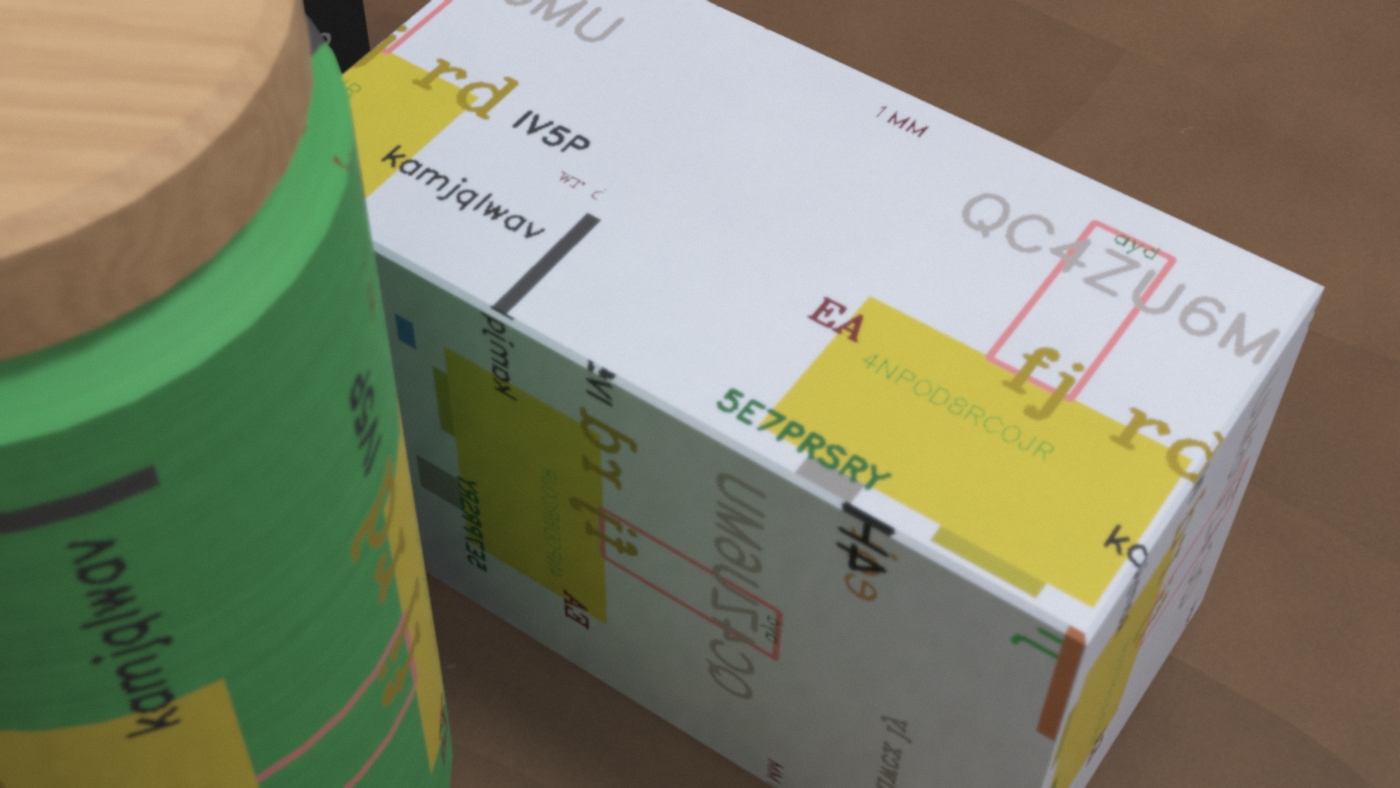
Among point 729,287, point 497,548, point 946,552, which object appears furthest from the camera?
point 497,548

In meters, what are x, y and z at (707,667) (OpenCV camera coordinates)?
(0.001, 0.037, 0.271)

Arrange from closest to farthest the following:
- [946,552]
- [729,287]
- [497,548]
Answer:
[946,552] → [729,287] → [497,548]

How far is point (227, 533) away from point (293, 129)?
0.129 ft

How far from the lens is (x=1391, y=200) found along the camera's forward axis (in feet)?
1.185

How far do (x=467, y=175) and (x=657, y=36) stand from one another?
0.120ft

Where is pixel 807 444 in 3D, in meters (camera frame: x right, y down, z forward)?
(0.012, 0.006, 0.231)

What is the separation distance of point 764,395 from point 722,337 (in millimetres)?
10

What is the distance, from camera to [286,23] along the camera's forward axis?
17.0 cm

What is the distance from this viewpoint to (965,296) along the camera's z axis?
0.246 meters

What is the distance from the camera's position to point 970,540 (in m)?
0.223

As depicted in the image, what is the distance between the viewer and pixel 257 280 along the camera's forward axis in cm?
17.4

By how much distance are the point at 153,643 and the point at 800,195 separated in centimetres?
10.4

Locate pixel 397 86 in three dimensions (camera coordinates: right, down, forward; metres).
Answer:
(-0.041, -0.041, 0.268)

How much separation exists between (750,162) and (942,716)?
2.96 inches

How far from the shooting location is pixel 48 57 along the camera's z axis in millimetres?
164

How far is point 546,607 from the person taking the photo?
0.948 feet

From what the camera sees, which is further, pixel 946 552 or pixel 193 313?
pixel 946 552

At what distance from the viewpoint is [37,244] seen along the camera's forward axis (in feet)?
0.505

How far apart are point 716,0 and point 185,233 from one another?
0.242m

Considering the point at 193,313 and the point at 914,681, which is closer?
the point at 193,313

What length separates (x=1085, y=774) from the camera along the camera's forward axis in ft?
0.909

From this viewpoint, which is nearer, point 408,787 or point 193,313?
point 193,313
